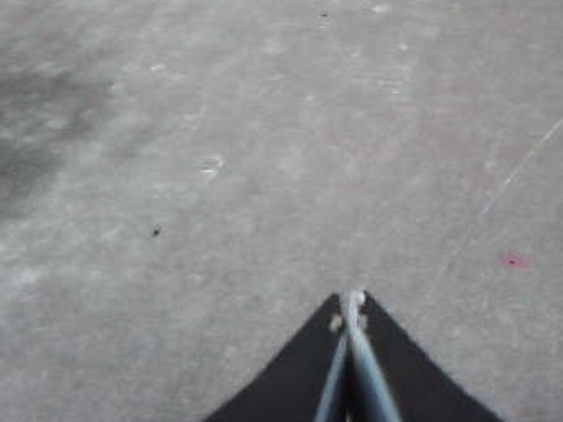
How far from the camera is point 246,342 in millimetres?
284

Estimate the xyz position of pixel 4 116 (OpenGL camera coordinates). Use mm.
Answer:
(-160, 55, -444)

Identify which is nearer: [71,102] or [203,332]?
[203,332]

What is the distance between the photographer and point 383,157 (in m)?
0.363

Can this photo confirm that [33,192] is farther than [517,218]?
Yes

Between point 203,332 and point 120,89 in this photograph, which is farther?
point 120,89

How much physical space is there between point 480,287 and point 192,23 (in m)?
0.315

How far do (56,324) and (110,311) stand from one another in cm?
2.1

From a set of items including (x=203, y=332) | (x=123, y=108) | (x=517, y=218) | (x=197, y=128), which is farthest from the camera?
(x=123, y=108)

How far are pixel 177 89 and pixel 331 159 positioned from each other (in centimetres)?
12.6

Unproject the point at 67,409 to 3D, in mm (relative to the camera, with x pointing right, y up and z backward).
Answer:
(-74, -69, -272)

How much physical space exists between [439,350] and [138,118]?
0.233 meters

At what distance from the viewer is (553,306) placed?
274 millimetres

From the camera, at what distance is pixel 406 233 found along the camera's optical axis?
0.317 metres

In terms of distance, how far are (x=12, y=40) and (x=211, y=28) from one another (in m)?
0.141

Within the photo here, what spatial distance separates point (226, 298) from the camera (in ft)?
0.995

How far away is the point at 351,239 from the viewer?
0.320 metres

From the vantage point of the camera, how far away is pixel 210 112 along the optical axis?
420 millimetres

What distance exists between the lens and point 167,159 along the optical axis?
1.271ft

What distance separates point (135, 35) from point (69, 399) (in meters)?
0.305

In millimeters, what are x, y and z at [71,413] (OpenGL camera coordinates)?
(-73, -70, -271)

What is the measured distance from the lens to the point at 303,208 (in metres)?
0.341

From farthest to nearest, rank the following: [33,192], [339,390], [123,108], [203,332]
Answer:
[123,108] > [33,192] > [203,332] > [339,390]
